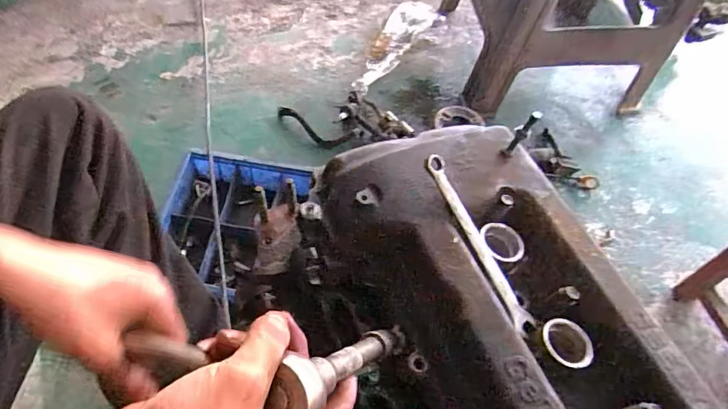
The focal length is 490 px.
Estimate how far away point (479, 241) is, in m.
0.39
